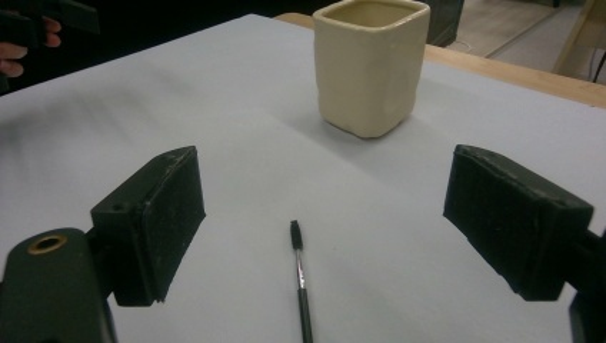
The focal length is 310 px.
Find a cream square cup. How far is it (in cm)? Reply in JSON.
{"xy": [369, 32], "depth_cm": 23.3}
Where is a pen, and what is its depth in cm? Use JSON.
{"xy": [295, 230], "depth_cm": 22.8}
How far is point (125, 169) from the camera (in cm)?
30.9
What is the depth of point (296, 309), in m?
0.19
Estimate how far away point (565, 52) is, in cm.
128.0
